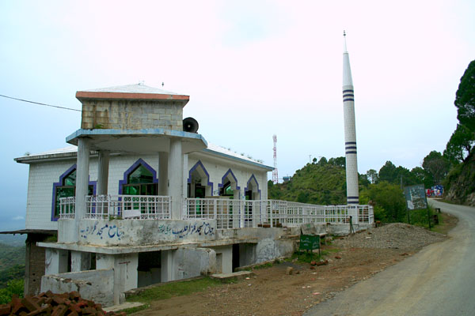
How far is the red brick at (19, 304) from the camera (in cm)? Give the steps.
Edge pixels: (17, 295), (18, 315)
True size ~ 31.5 cm
Size in the image = sqrt((18 - 17)**2 + (315 - 295)**2) = 20 px
Focal length ~ 370 px
Depth = focal length * true size / size in the image = 370 * 31.5 / 20 = 582.8 cm
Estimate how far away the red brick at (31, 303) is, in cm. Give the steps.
Edge pixels: (26, 296), (34, 311)
True size ~ 25.7 cm
Size in the image = sqrt((34 - 26)**2 + (311 - 296)**2) = 17 px
Depth = focal length * true size / size in the image = 370 * 25.7 / 17 = 559.4 cm
